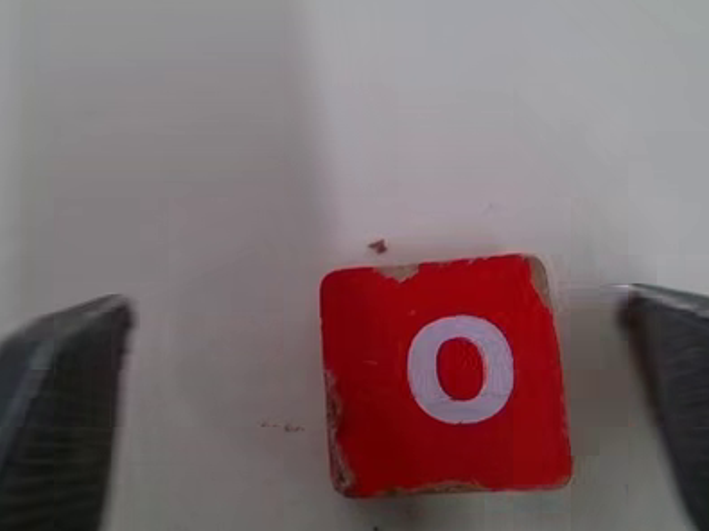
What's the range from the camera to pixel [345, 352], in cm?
approximately 9.5 centimeters
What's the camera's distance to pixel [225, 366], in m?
approximately 0.105 meters
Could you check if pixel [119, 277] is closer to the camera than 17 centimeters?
yes
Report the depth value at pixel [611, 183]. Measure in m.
approximately 0.115 meters
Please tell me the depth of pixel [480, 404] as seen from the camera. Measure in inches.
approximately 3.6 inches
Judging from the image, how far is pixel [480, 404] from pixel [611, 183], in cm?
approximately 4.5 centimeters
